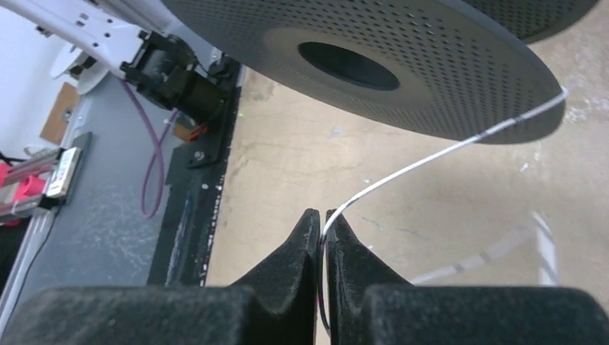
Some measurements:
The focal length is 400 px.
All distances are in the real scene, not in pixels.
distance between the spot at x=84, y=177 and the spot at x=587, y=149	0.845 meters.
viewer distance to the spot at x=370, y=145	0.439 meters.
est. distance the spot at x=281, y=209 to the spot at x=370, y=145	0.131 meters.
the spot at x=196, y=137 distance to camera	0.632 meters.
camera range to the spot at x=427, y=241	0.357 meters.
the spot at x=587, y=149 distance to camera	0.307 meters.
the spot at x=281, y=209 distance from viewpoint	0.480 meters.
